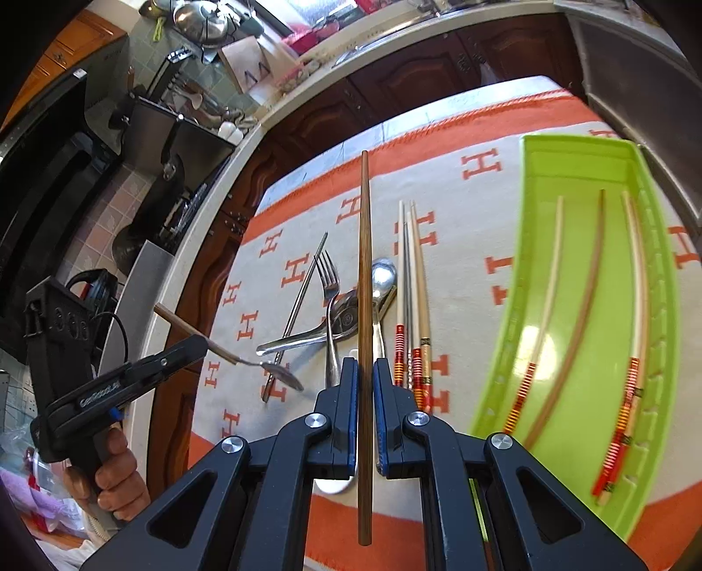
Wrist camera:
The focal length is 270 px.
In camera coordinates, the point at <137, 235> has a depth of 645 mm.
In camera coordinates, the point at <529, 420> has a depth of 137 mm.
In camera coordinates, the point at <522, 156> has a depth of 167 mm.
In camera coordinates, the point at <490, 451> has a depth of 63 mm.
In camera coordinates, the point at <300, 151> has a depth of 873 mm.
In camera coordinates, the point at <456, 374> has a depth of 183 mm.
